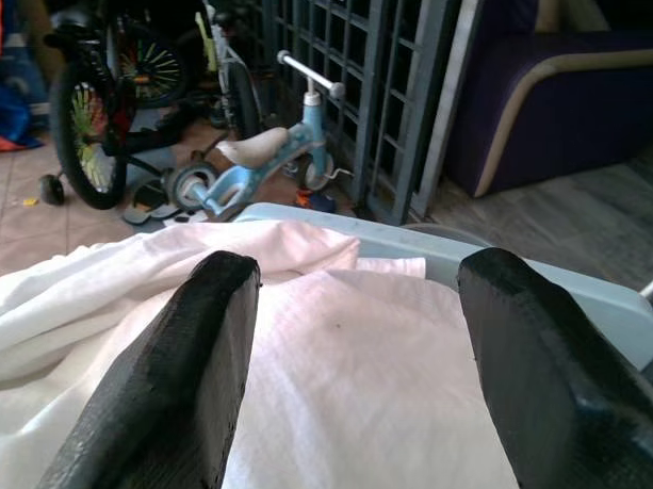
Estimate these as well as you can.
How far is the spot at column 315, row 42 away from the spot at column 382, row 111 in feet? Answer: 1.4 feet
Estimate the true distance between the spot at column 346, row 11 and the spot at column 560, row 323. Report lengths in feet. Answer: 4.3 feet
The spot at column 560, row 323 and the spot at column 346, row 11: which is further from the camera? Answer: the spot at column 346, row 11
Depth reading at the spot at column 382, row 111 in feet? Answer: 3.9 feet
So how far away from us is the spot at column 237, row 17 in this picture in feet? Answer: 4.4 feet
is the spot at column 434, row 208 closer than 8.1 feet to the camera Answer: yes
